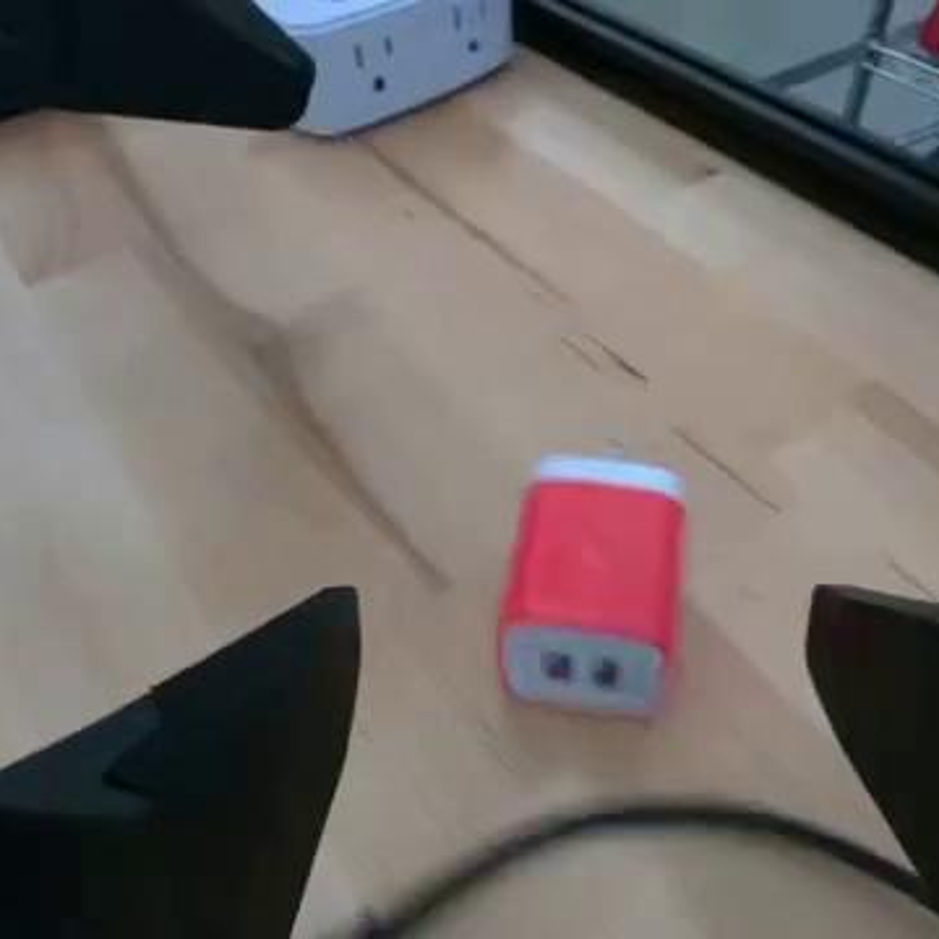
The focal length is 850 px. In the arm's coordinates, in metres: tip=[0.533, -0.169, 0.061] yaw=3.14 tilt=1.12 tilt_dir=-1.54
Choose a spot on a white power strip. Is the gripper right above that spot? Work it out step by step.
White power strip: pixel (397, 50)
Going straight down, the gripper lands at: (584, 808)
Error right in the picture ≈ -0.051 m
Error up in the picture ≈ 0.268 m
Picture right, in the arm's axes = (cos(yaw), sin(yaw)) = (cos(3.14), sin(3.14)) = (-1.000, 0.002)
Picture up, in the arm's axes = (-sin(yaw), cos(yaw)) = (-0.002, -1.000)
Move = error right × picture right + error up × picture up = -0.051 × (-1.000, 0.002) + 0.268 × (-0.002, -1.000) = (0.050, -0.268) m
Target = tip + move = (0.533, -0.169) + (0.050, -0.268) = (0.583, -0.437) m
Length of the move = √(0.050² + (-0.268)²) = 0.273 m
Lined up (within 0.02 m)? 0.273 ≥ 0.02, so no
